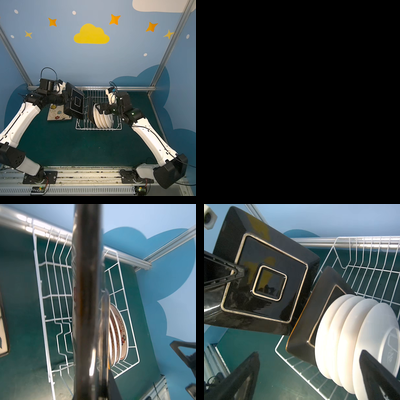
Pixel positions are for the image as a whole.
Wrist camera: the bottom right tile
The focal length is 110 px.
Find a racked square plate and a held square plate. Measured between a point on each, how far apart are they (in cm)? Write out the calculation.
Racked square plate: pixel (315, 314), depth ≈ 23.1 cm
Held square plate: pixel (259, 285), depth ≈ 22.7 cm
Gap across the image ≈ 12.9 cm
Depth gap = 23.1 - 22.7 = 0.4 cm
Total distance = √(gap across the image² + depth gap²) = √(12.9² + 0.4²) = 12.9 cm
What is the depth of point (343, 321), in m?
0.215
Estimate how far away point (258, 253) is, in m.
0.216
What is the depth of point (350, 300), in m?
0.242
